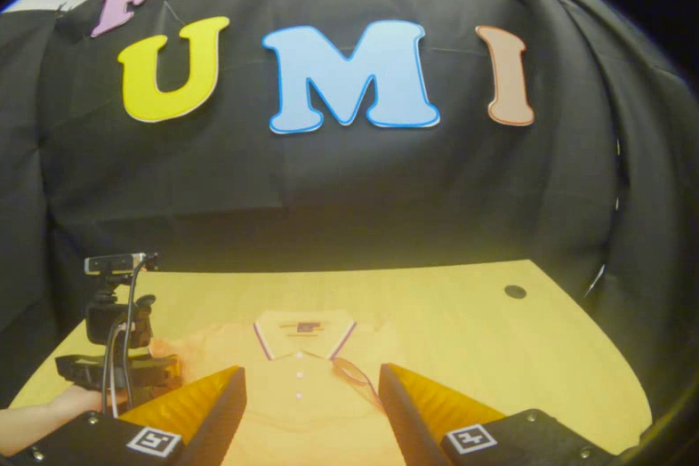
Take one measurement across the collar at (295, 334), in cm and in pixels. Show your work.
True size ≈ 16.0 cm
Edges: (256, 334), (349, 334)
Apparent size = 349 - 256 = 93 px
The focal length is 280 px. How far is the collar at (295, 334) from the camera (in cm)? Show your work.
Distance = focal length * true size / apparent size = 280 * 16.0 / 93 = 48.2 cm
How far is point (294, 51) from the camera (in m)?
0.462
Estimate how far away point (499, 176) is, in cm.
53.0
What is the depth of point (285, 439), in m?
0.277
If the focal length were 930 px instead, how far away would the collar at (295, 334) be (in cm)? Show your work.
Distance = focal length * true size / apparent size = 930 * 16.0 / 93 = 160.0 cm
